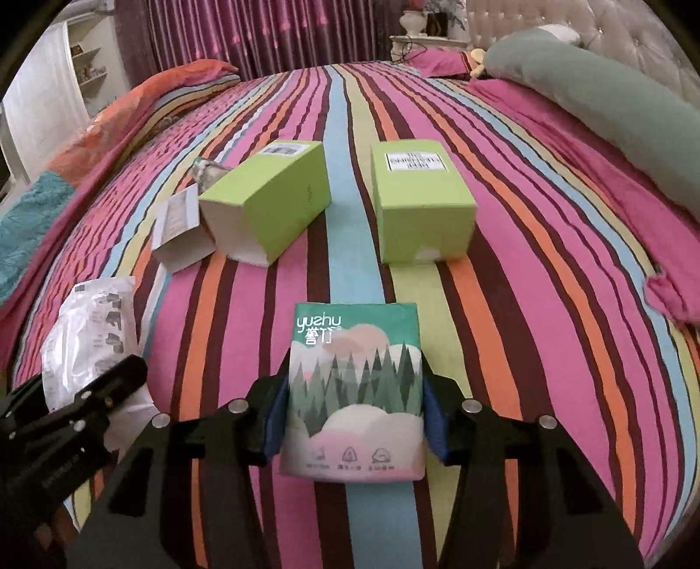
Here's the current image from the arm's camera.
The open-ended green box at 266,201 and the striped bedspread at 547,307 are 18.9 centimetres apart.
Looking through the camera, the striped bedspread at 547,307 is about 14.2 centimetres away.
Looking at the closed green box at 419,205 and the green forest-print pack at 354,393, what sits nearer the lens is the green forest-print pack.
